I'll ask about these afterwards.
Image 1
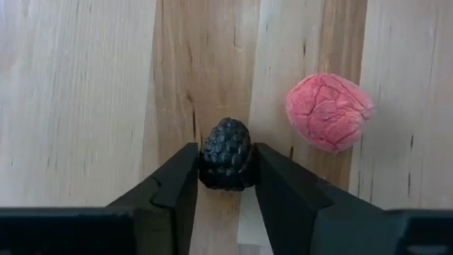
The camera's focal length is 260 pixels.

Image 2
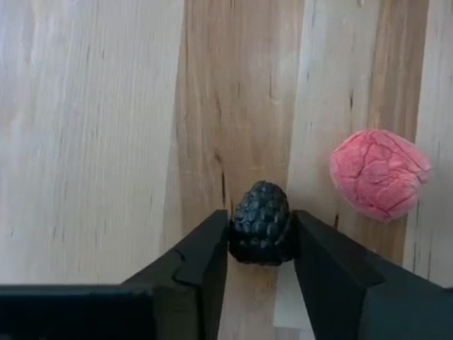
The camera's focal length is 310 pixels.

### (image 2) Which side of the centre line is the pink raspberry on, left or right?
Right.

